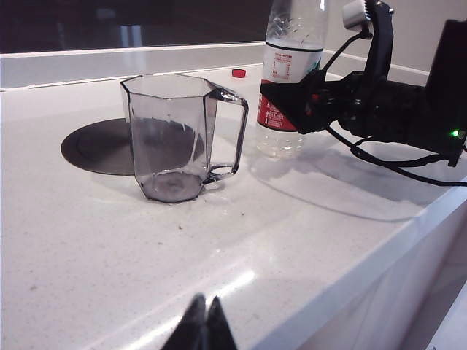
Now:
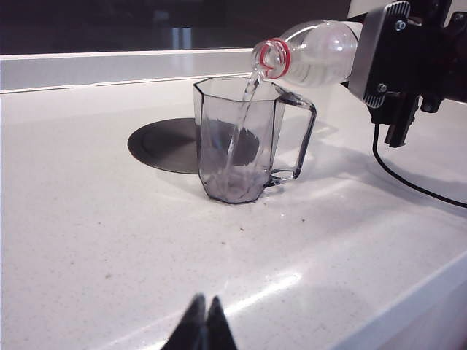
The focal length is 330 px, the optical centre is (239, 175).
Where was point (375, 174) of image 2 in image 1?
[314, 165]
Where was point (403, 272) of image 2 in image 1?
[335, 256]
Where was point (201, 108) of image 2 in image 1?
[129, 107]
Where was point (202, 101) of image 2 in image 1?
[129, 100]
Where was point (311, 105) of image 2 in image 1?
[242, 100]
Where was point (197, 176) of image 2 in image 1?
[134, 177]
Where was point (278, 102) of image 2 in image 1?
[208, 98]
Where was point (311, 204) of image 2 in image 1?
[252, 198]
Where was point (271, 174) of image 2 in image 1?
[210, 171]
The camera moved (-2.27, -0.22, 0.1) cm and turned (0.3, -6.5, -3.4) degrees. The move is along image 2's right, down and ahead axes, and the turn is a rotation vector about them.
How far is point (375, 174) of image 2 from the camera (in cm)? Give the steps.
In image 1: (314, 165)
Lens distortion: small
Corrected for the turn = (314, 165) rotated by (-0.3, 6.5, 3.4) degrees = (355, 172)
Shift in x = 355 - 375 = -20 px
Pixels from centre = 355 - 239 = 116 px
Depth = (focal length × move right - pixels from centre × move ahead) / shift = (330 × (-2.27) - 116 × 0.1) / (-20) = (-749.1 - 11.6) / (-20) = -760.7 / (-20) = 38.0 cm
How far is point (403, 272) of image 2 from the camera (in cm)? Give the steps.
In image 1: (335, 256)
Lens distortion: small
Corrected for the turn = (335, 256) rotated by (-0.3, 6.5, 3.4) degrees = (372, 268)
Shift in x = 372 - 403 = -31 px
Pixels from centre = 372 - 239 = 133 px
Depth = (focal length × move right - pixels from centre × move ahead) / shift = (330 × (-2.27) - 133 × 0.1) / (-31) = (-749.1 - 13.3) / (-31) = -762.4 / (-31) = 24.6 cm
